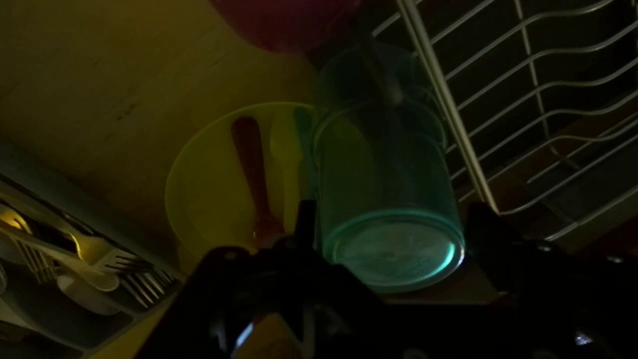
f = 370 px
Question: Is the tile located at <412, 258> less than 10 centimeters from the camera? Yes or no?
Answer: No tile in view, so I can't say.

Question: Locate any cup with one point.
Answer: <383, 174>

